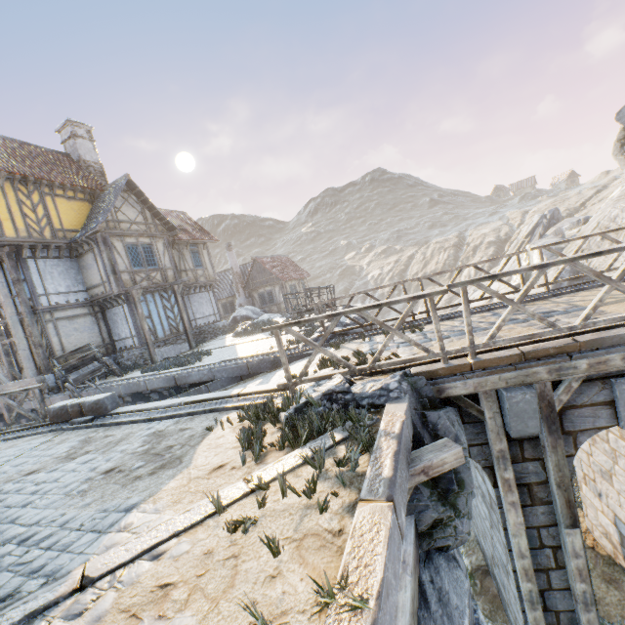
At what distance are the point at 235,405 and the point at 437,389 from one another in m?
3.51

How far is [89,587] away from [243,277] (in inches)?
1258

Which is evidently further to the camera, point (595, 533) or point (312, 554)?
point (595, 533)

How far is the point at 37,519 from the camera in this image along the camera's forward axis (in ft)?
12.3

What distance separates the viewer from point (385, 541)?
2123mm

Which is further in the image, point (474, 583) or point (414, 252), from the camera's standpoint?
point (414, 252)

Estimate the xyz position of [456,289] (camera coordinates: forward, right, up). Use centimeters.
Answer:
(4728, 2179, 347)

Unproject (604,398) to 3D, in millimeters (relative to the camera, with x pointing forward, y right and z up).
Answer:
(4578, 4271, -1266)

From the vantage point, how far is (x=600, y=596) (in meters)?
6.82

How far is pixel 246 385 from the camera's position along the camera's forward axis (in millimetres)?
9078

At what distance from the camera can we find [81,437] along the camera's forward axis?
262 inches

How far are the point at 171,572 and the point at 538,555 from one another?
18.8 feet

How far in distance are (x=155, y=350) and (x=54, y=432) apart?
9.63 metres

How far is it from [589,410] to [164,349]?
17.8 meters

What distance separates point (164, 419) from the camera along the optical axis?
20.7ft

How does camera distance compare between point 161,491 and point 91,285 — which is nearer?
point 161,491

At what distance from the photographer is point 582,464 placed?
26.6 feet

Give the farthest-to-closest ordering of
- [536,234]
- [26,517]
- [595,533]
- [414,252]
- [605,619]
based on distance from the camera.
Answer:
[414,252] > [536,234] > [595,533] > [605,619] > [26,517]

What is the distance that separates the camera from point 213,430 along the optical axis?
16.7 ft

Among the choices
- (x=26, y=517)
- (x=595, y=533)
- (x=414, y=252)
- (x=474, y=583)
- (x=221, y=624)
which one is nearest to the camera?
(x=221, y=624)

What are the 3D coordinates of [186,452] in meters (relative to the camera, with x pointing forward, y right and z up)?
(4.51, -1.83, -2.02)

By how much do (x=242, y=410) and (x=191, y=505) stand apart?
240cm

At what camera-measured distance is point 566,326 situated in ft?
14.6
